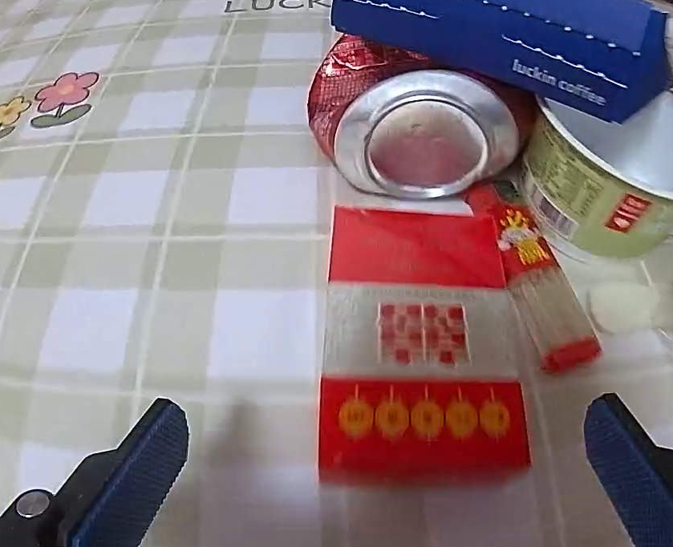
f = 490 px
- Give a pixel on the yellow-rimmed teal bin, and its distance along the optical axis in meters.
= not in view
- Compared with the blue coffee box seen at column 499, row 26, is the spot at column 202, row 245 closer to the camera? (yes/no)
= no
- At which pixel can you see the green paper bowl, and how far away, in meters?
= column 623, row 183, 0.141 meters
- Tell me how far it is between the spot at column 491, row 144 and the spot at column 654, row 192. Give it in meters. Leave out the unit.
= 0.060
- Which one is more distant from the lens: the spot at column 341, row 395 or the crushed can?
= crushed can
